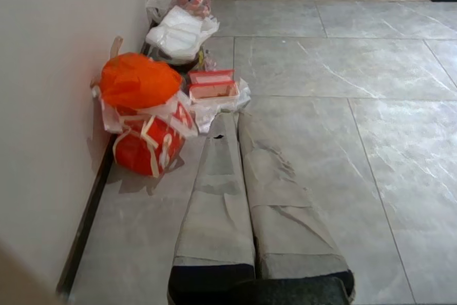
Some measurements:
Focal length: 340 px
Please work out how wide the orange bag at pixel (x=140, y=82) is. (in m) approximately 0.19 m
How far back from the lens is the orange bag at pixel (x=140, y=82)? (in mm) approximately 770 mm
